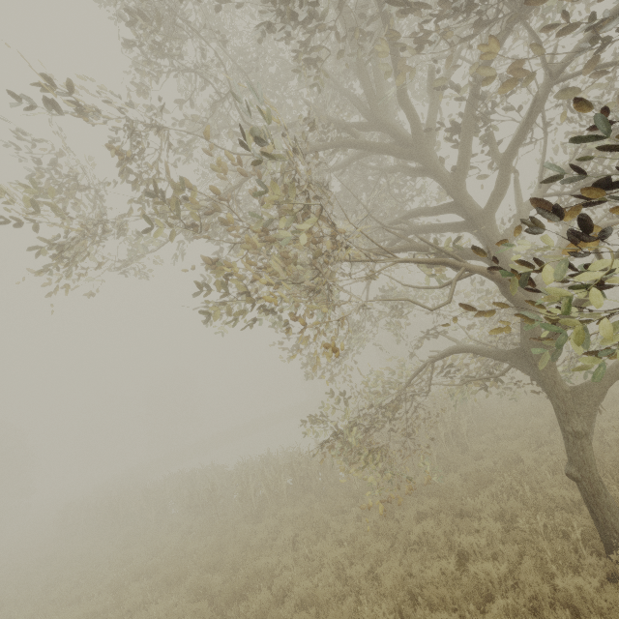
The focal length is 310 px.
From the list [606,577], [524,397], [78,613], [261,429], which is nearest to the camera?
[606,577]

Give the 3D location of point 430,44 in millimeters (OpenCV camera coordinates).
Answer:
(1912, -4182, 4875)

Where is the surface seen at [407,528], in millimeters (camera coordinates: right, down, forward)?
(2463, 5497, 7766)

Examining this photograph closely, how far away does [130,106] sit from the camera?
4.19 metres

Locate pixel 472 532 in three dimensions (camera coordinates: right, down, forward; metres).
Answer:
(3.60, 4.92, 6.84)

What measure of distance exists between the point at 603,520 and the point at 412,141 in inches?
312

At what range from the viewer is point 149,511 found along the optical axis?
16.0 meters

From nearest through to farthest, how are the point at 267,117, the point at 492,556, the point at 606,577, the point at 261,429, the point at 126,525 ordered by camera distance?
the point at 267,117
the point at 606,577
the point at 492,556
the point at 126,525
the point at 261,429

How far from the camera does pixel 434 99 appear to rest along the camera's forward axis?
6.71m

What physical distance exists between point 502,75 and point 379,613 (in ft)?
30.6

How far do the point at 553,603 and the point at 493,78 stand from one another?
25.7 feet

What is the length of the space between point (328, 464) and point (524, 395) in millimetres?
10368

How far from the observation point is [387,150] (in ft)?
22.2

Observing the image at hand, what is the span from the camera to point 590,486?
5.26 meters

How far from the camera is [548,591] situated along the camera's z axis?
459 cm

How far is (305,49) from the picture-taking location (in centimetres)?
541

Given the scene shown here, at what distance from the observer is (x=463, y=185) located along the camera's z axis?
6434 mm

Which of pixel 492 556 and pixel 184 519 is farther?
pixel 184 519

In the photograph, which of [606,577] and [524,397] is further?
[524,397]

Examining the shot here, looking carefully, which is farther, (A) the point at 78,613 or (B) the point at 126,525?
(B) the point at 126,525

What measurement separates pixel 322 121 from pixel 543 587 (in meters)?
9.74
